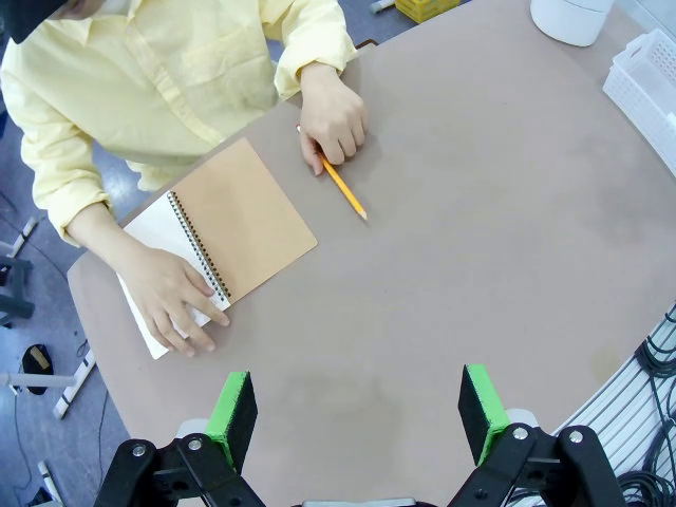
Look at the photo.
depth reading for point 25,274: 1571 mm
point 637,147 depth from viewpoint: 453 mm
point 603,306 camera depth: 414 mm
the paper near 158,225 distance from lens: 526 mm
